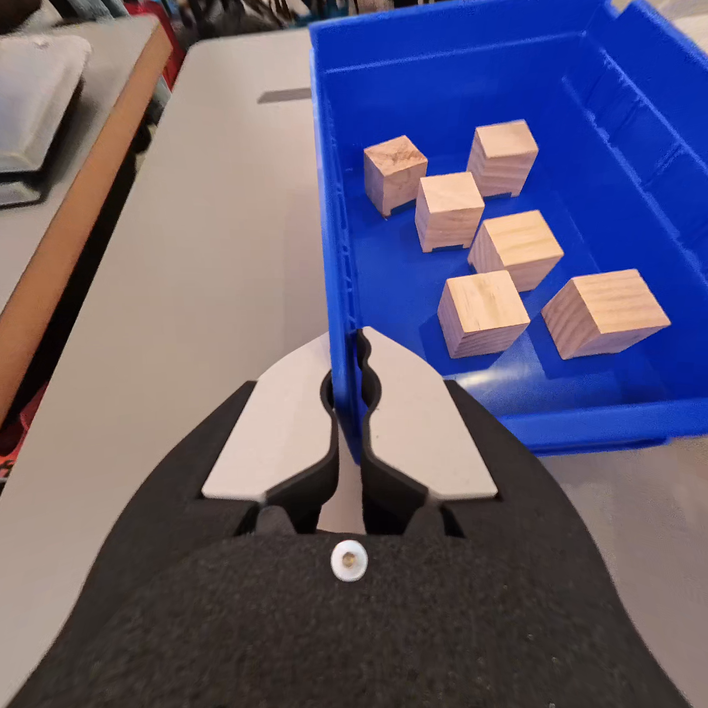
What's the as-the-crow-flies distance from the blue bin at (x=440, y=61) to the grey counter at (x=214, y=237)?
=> 0.234 m
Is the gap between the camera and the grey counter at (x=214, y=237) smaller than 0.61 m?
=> yep
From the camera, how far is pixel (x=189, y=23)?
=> 2.060 m
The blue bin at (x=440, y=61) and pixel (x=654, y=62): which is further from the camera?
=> the blue bin at (x=440, y=61)
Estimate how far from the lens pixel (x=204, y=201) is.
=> 0.300 m
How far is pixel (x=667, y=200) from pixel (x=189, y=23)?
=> 3.185 m
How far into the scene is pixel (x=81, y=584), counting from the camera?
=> 0.171 m
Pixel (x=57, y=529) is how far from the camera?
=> 0.185 m
